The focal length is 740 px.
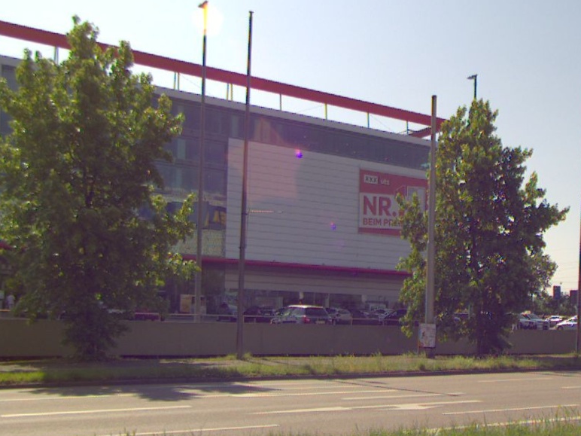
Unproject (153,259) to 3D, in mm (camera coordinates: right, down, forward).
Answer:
(-4436, 1347, 24987)

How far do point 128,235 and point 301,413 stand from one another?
47.6 feet

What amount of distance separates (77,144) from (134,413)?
13.2m

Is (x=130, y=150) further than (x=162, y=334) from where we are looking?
No

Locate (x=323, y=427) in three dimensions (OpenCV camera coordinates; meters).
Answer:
(0.43, 2.57, 9.31)

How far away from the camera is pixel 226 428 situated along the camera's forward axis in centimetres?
920

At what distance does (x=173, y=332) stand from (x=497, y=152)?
49.2 feet

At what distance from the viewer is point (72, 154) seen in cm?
2319

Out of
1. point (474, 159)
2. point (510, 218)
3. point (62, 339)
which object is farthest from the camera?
point (510, 218)

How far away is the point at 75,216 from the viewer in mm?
21996

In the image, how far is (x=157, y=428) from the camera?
31.2 ft

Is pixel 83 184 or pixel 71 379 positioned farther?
pixel 83 184

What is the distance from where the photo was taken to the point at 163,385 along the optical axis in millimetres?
15468

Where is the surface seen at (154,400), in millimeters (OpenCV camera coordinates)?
(-2284, 2987, 12634)

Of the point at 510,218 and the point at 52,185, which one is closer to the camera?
the point at 52,185

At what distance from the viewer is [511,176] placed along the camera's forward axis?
2930 cm

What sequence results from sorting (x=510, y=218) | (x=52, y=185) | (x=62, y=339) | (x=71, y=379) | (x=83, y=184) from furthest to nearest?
(x=510, y=218)
(x=83, y=184)
(x=62, y=339)
(x=52, y=185)
(x=71, y=379)

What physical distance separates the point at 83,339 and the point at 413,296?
12738mm

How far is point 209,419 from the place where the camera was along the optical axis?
32.9ft

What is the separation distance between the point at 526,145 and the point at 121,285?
677 inches

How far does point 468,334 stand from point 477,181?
6649 mm

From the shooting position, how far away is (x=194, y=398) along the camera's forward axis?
12915mm

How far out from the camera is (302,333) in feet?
107
